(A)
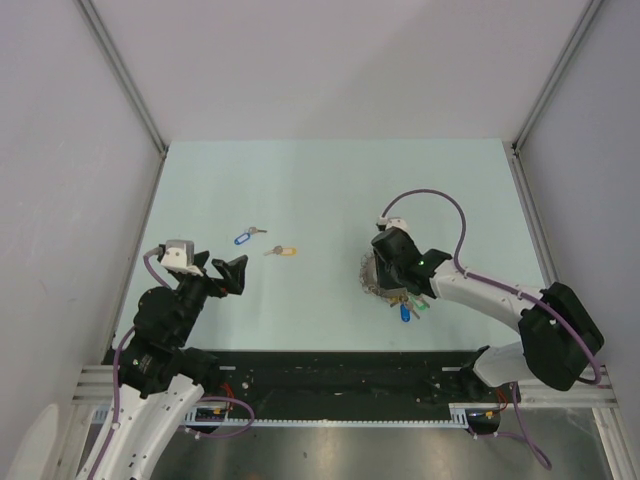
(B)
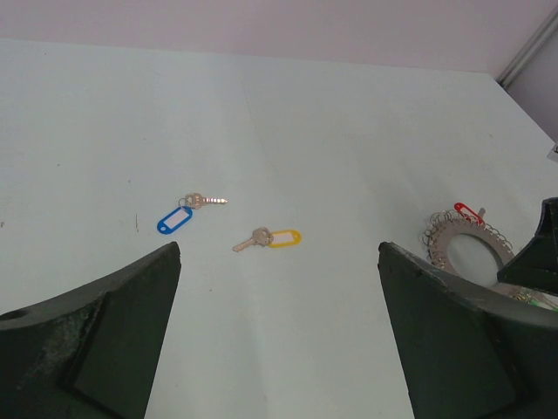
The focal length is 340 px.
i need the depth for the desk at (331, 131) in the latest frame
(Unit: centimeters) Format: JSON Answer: {"result_cm": 59.4}
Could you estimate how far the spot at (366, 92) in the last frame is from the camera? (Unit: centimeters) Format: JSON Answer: {"result_cm": 69.1}
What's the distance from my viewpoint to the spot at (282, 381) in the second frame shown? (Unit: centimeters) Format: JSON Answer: {"result_cm": 34.1}
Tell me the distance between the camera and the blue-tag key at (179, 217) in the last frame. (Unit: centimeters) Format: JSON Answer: {"result_cm": 42.5}
